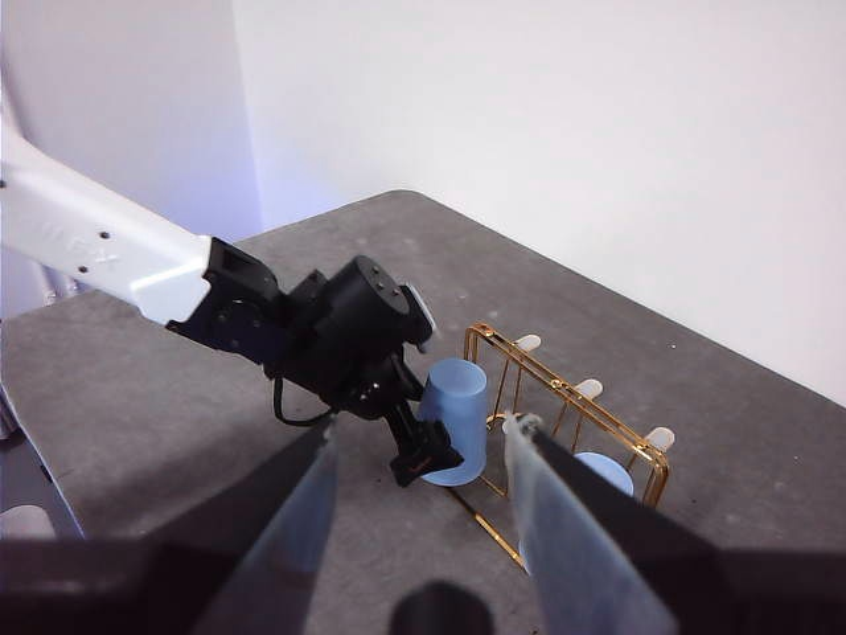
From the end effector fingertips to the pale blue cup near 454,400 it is 411 mm.
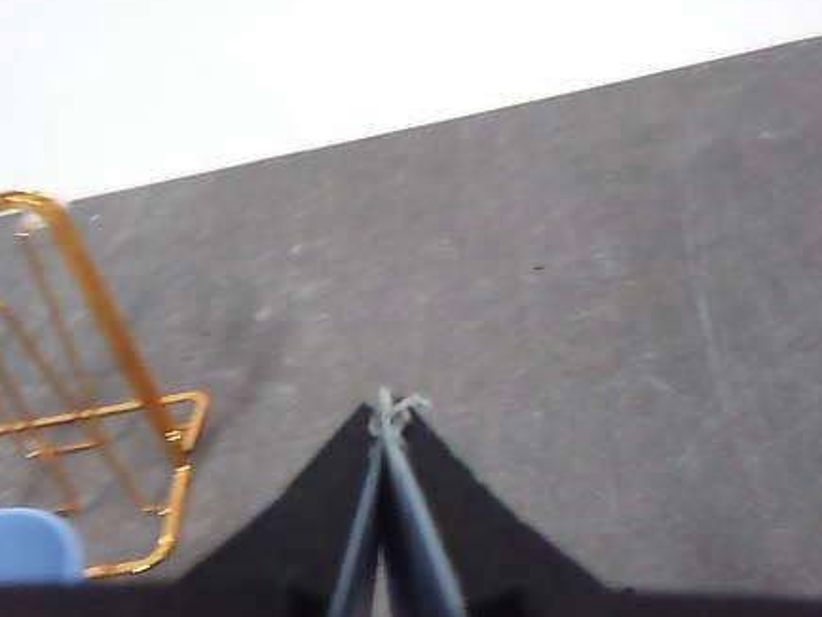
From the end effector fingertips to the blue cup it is 230 mm.
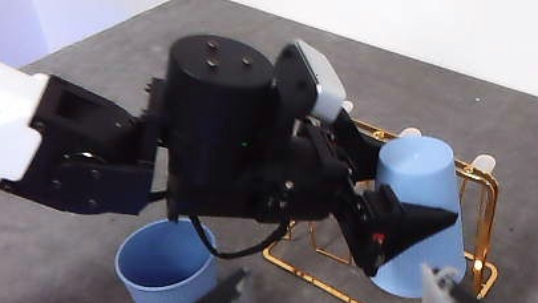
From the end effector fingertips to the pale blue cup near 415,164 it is 286 mm.
